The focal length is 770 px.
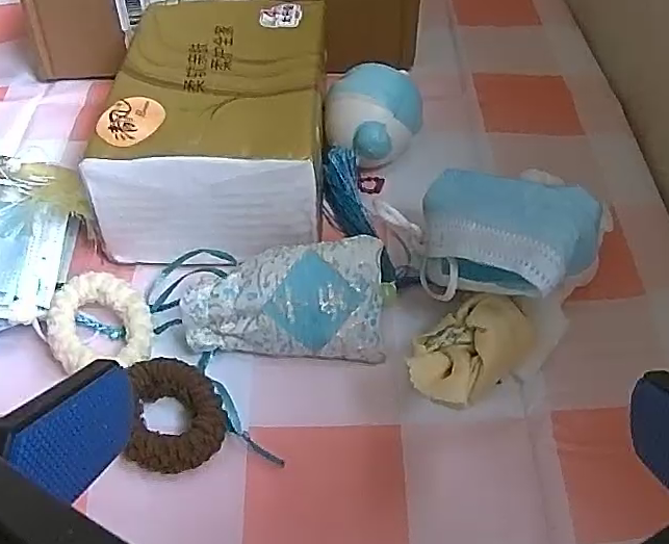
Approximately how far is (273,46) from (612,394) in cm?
21.2

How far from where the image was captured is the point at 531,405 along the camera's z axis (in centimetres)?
28.3

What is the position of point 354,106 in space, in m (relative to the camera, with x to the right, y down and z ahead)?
(0.009, -0.076, 0.350)

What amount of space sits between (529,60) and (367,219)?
168 millimetres

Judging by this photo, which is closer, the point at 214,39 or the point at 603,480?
the point at 603,480

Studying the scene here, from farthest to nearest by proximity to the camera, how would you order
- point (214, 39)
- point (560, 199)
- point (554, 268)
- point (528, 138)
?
point (528, 138) > point (214, 39) > point (560, 199) > point (554, 268)

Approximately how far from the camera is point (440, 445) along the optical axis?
27.3cm

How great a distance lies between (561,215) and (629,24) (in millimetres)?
205

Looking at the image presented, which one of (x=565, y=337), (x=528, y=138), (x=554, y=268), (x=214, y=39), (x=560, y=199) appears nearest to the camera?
(x=554, y=268)

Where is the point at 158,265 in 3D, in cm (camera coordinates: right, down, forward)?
(-7.8, -0.2, 33.8)

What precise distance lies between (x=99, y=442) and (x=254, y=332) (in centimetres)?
16.8

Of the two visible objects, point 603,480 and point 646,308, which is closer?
point 603,480

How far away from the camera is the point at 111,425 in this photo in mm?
128

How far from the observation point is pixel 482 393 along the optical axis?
0.28m

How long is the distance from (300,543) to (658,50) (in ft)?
0.98

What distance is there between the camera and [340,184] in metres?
0.35

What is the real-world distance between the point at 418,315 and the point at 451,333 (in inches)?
1.44

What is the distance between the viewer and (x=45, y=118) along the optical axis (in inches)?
16.21

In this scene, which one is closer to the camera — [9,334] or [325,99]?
[9,334]

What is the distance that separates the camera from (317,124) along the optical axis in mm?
313

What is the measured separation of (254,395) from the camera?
290 millimetres

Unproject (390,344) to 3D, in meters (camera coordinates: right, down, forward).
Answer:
(0.022, 0.029, 0.305)

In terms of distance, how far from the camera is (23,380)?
29.4cm
